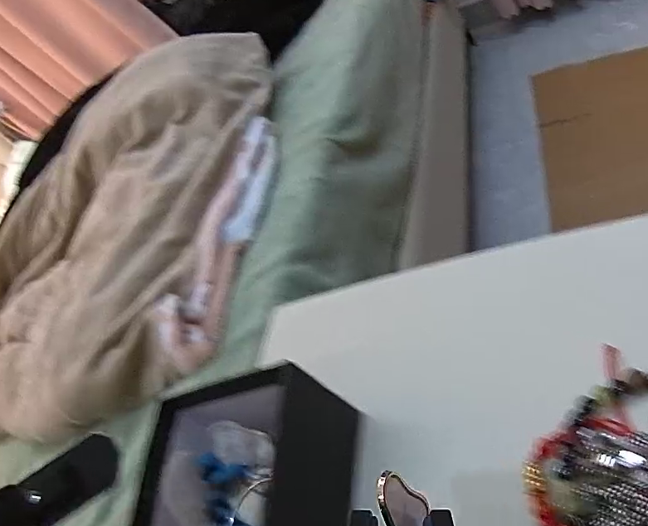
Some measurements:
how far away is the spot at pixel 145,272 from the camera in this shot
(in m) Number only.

0.469

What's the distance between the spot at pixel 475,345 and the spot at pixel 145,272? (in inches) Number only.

13.3

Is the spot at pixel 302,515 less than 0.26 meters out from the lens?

yes

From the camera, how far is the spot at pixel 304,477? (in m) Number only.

0.201

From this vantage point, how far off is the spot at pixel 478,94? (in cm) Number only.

126.0

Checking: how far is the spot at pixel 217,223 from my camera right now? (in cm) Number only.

47.7

